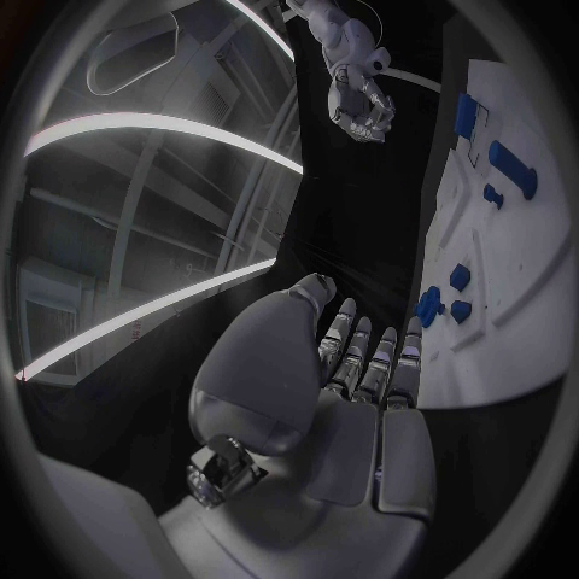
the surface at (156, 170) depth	1316 mm
